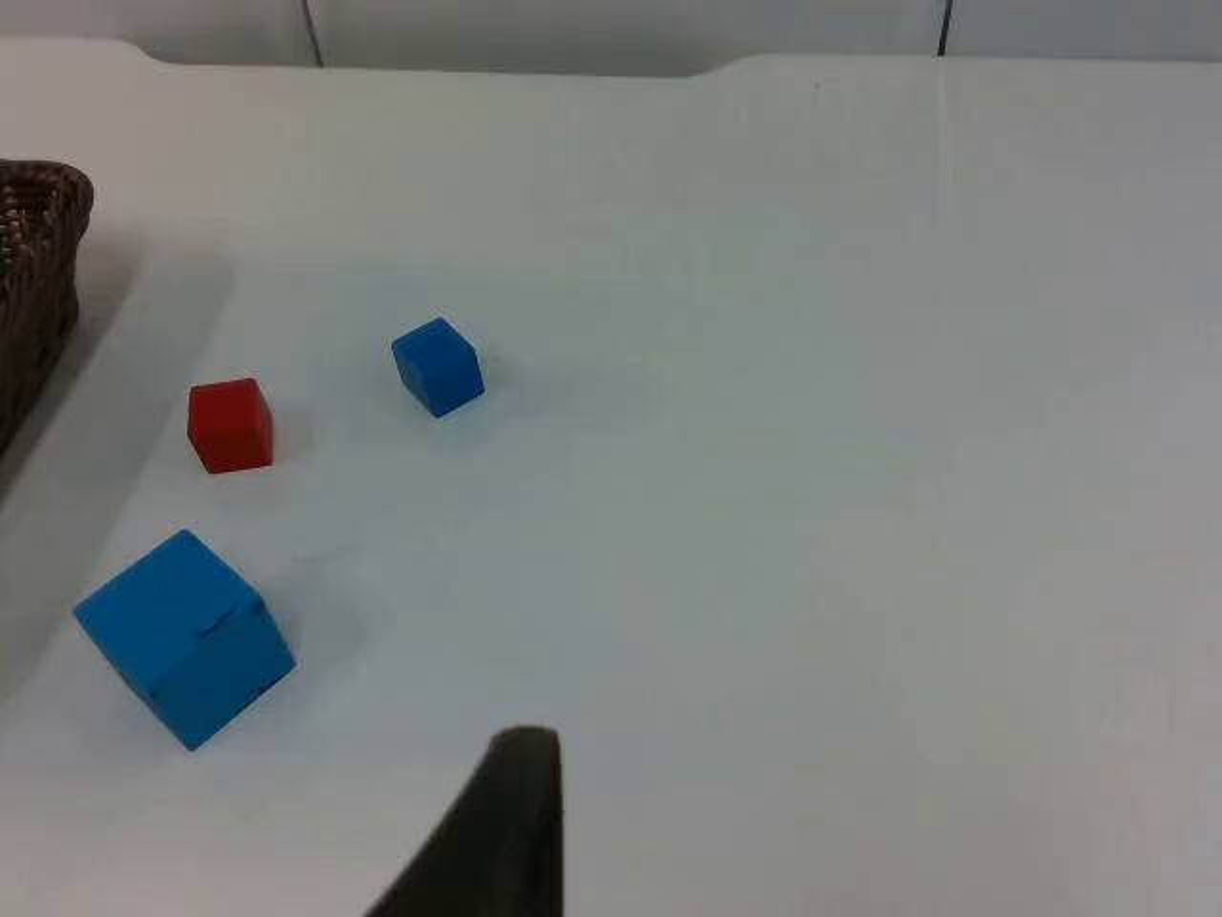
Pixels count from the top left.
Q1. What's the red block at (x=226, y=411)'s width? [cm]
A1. 3.7cm.

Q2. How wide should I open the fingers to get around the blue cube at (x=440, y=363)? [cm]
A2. 3.7cm.

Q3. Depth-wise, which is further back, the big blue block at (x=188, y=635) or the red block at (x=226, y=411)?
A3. The red block.

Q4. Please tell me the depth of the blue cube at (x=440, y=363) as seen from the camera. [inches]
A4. 20.8in.

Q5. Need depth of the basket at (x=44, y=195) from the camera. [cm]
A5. 56.8cm.

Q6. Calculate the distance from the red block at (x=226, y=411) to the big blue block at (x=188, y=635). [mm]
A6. 135mm.

